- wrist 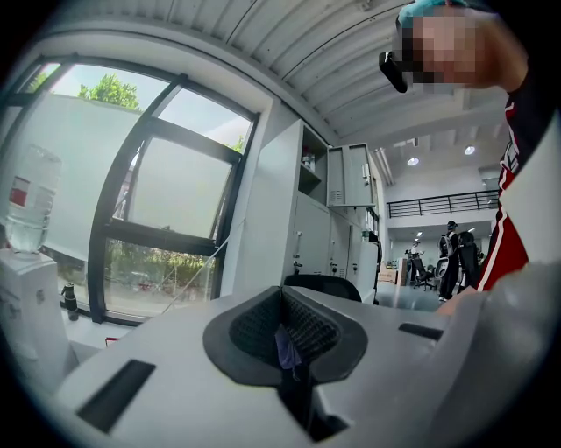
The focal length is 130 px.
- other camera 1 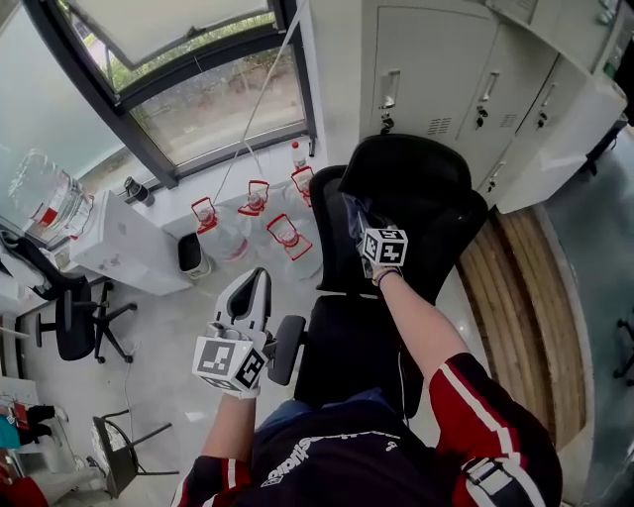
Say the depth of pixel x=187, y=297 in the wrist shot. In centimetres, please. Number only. 90
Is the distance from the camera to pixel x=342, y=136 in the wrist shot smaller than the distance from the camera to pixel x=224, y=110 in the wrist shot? No
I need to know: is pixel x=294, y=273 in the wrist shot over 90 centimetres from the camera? No
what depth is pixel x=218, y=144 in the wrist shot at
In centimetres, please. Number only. 104
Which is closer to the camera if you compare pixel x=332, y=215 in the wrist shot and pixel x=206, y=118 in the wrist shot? pixel x=332, y=215 in the wrist shot
